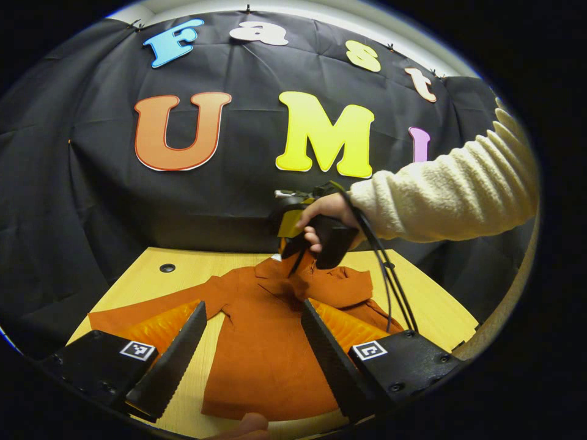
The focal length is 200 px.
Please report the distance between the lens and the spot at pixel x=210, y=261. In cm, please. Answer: Looks like 60.3 cm.
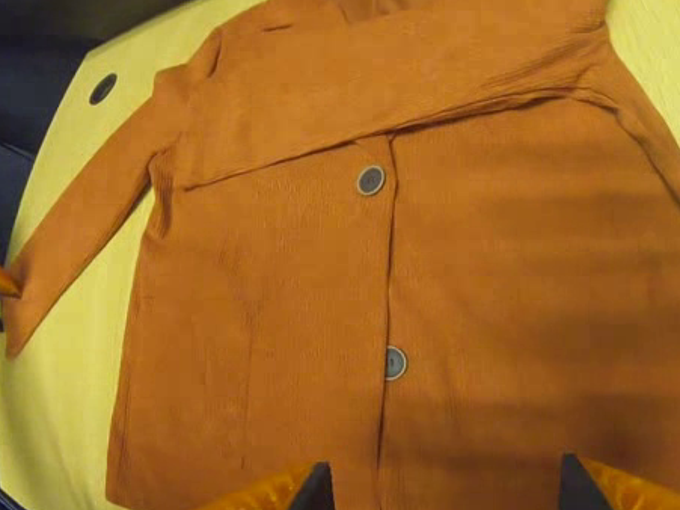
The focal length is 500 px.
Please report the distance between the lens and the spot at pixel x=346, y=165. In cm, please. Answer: Looks like 33.2 cm.
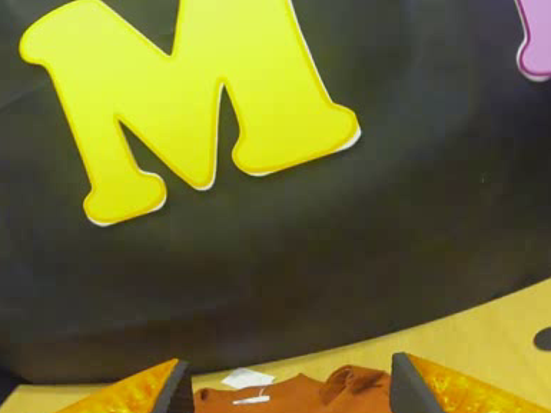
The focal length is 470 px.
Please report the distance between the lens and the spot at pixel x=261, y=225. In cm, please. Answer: Looks like 58.9 cm.
